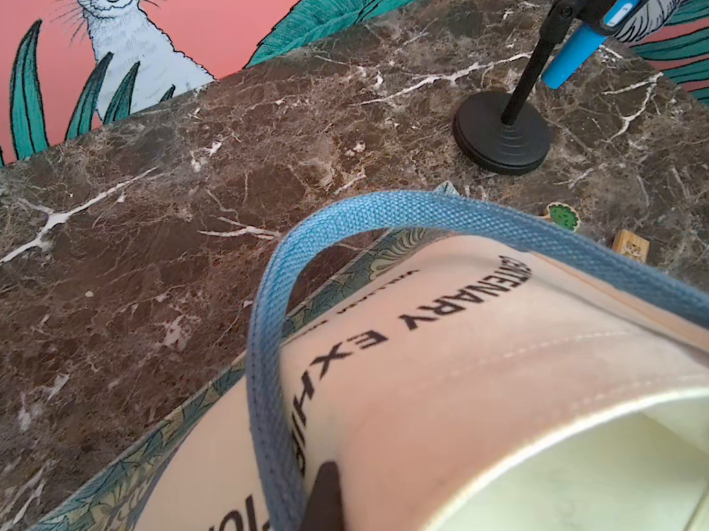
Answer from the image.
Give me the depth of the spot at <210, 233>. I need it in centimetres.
Approximately 42.3 cm.
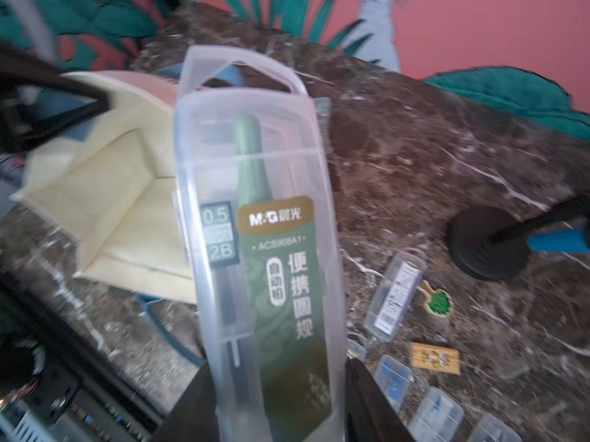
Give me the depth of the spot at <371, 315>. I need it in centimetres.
Approximately 38.8 cm.
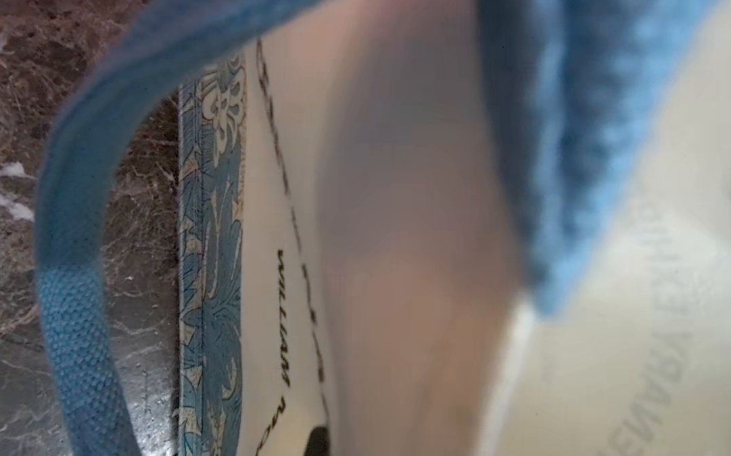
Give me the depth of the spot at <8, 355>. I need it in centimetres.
Approximately 21.6 cm.
